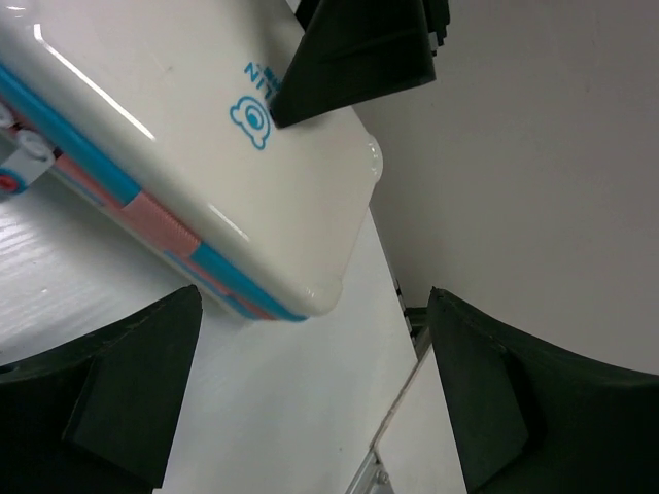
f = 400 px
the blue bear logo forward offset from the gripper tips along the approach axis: 0.085 m
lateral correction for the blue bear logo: 0.032 m left
